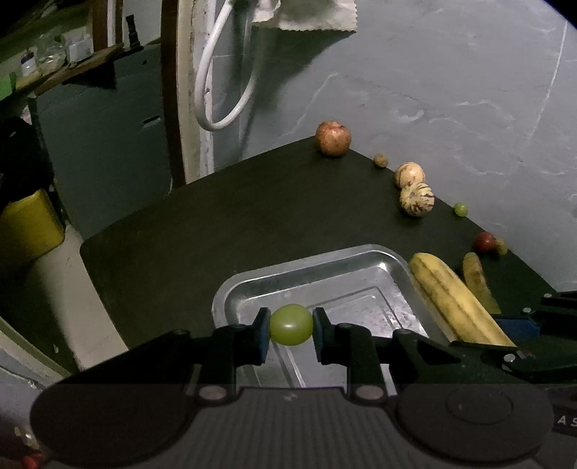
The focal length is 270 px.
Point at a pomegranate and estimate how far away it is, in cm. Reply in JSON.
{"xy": [333, 137], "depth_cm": 41.0}
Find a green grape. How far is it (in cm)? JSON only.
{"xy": [291, 323], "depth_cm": 13.9}
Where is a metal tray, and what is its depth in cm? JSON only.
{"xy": [393, 260], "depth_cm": 27.5}
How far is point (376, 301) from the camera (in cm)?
25.2
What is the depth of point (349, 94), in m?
0.42
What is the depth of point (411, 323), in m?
0.24
